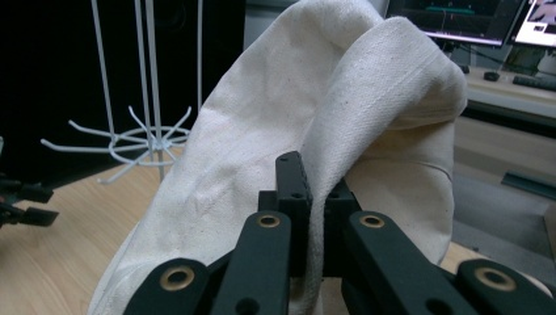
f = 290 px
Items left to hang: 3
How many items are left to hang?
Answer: 3 items
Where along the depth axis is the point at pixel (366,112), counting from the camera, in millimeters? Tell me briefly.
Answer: 89 millimetres.
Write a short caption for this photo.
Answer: Robot gripper holding off-white cloth
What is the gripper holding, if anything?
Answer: A piece of off-white fabric
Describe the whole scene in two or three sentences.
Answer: A black gripper is pinching a piece of off-white fabric above a light wooden table. A white wire rack with hooked arms stands to the left, and part of another black device shows at the left edge. In the background on the right are computer monitors on a desk.
